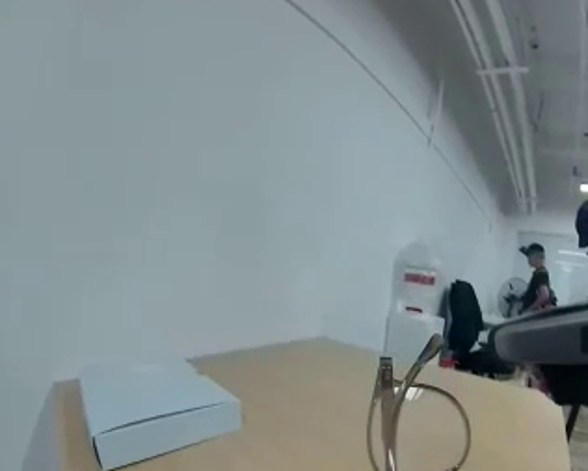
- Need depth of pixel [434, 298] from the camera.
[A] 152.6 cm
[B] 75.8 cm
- [A] 152.6 cm
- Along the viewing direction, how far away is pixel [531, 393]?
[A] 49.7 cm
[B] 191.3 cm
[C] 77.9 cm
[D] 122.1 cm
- [A] 49.7 cm
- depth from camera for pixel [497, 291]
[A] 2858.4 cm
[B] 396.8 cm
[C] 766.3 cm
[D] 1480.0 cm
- [B] 396.8 cm
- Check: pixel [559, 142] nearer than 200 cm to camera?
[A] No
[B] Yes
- [A] No
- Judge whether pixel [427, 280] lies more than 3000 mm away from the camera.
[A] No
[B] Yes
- [A] No
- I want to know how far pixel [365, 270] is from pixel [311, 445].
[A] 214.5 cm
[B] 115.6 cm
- [B] 115.6 cm
